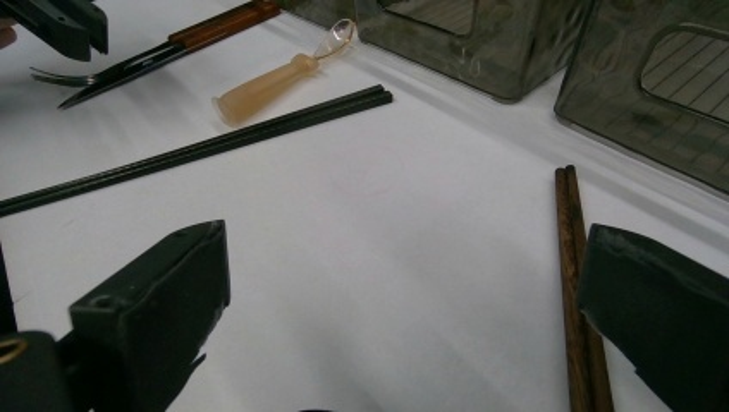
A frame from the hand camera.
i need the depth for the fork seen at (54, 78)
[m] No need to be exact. 0.31 m.
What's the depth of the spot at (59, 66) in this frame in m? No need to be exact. 0.34 m.
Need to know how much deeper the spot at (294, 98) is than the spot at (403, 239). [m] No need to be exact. 0.09 m.
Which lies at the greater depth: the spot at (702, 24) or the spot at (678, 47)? The spot at (678, 47).
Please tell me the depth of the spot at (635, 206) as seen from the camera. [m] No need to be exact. 0.17 m.
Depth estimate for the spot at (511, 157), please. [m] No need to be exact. 0.20 m.
